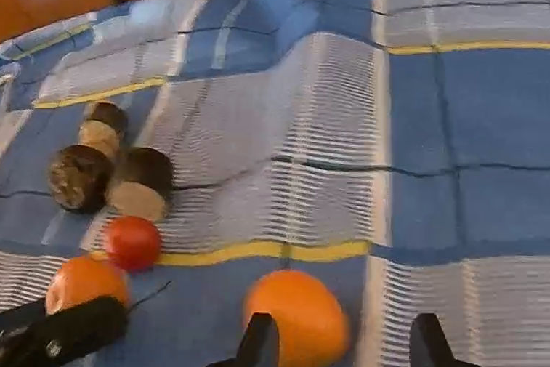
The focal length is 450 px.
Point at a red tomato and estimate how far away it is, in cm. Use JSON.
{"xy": [132, 242], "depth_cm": 19.9}
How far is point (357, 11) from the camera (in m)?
0.31
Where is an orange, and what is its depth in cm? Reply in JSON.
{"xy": [309, 317], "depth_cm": 15.0}
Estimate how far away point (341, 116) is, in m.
0.23
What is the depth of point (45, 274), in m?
0.22
